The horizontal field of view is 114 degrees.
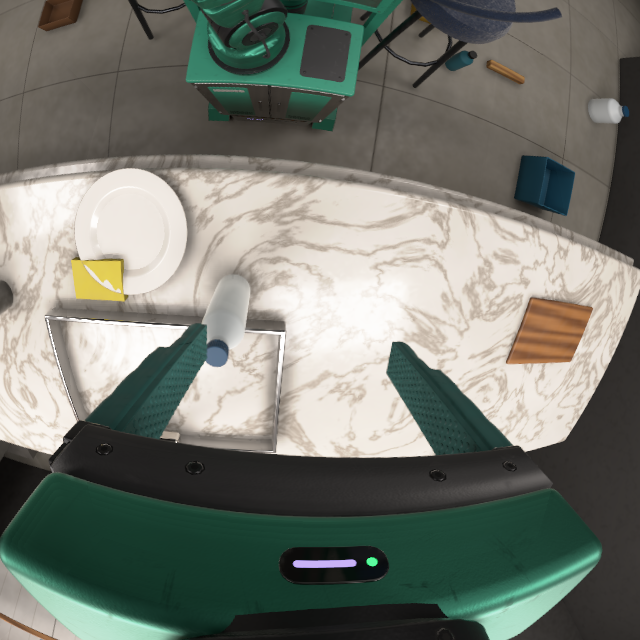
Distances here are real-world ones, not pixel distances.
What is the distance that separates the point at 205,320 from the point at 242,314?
0.206 ft

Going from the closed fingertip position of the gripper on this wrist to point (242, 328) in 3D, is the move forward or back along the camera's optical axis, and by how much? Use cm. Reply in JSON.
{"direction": "forward", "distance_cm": 27.7}

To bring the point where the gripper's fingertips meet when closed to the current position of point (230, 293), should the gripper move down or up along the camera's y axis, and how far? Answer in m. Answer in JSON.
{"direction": "up", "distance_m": 0.065}

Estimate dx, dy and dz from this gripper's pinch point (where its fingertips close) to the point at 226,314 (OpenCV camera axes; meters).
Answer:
(-0.127, -0.028, 0.261)

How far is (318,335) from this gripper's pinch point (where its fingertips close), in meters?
0.518

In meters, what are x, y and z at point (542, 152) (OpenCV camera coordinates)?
(1.369, -1.031, 1.458)

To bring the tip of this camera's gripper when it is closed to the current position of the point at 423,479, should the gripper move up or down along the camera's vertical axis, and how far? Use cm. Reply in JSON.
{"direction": "down", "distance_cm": 1.9}

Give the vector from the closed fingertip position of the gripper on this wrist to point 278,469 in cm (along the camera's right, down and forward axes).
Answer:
(0.4, 1.5, -13.8)

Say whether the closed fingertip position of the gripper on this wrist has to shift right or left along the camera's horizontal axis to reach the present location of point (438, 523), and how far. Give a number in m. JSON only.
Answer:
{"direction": "right", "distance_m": 0.038}

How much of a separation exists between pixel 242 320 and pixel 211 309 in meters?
0.052

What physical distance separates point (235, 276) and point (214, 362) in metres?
0.246

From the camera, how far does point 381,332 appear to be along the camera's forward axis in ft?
2.445

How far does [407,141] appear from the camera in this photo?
1.380 m

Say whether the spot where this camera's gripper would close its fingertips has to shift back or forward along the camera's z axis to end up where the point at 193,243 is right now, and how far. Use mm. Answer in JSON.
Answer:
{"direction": "forward", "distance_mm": 386}

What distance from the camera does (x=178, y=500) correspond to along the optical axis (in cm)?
5.4

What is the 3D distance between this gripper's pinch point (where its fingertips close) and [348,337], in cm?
53.7

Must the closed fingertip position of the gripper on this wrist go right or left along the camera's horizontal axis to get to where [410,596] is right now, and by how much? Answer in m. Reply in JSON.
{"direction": "right", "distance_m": 0.028}

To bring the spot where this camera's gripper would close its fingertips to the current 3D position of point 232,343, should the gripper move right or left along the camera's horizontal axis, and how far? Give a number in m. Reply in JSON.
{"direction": "left", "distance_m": 0.115}

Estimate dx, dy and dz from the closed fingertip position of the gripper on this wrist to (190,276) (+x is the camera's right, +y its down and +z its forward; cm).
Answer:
(-25.3, -10.9, 41.4)

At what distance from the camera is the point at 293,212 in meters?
0.597
